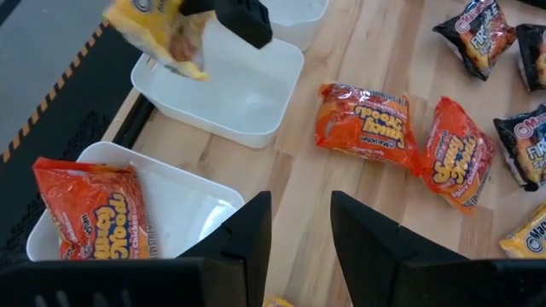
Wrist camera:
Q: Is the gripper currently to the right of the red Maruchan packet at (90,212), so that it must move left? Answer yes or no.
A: Yes
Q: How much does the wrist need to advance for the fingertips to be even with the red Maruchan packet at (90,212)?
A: Depth-wise, along the approach, the red Maruchan packet at (90,212) lies in front of the fingers by 14.6 cm.
